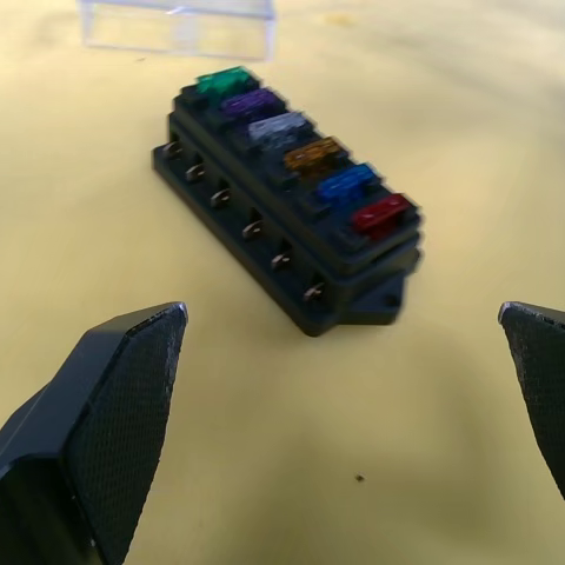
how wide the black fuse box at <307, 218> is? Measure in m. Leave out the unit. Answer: 0.052
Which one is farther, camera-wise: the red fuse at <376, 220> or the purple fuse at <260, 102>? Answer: purple fuse
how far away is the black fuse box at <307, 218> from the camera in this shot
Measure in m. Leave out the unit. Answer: 0.141
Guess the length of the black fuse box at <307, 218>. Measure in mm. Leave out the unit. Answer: 107
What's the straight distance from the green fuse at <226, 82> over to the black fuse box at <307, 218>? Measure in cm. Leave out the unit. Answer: 6.6
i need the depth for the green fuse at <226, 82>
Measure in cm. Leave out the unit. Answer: 17.0
